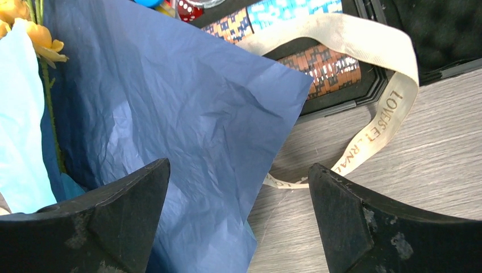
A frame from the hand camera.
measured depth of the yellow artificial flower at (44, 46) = 290 mm.
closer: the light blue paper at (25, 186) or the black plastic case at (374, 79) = The black plastic case.
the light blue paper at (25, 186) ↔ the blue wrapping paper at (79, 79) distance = 159 mm.
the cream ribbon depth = 164 mm.
